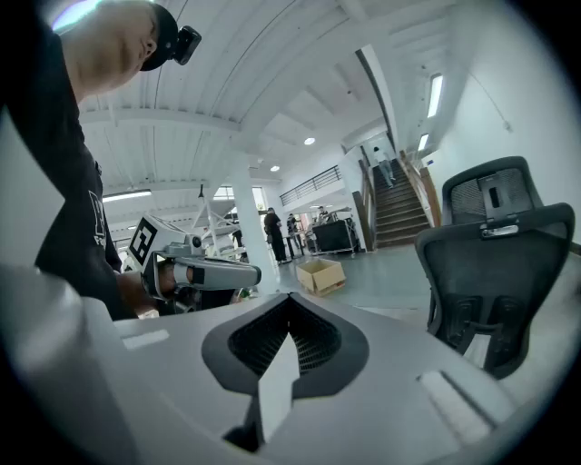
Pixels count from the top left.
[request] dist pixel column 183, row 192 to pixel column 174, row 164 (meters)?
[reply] Somewhere around 1.47 meters.
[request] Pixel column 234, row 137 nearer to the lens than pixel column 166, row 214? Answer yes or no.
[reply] yes
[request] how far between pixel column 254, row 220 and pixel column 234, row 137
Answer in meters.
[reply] Roughly 1.53 meters in a straight line.
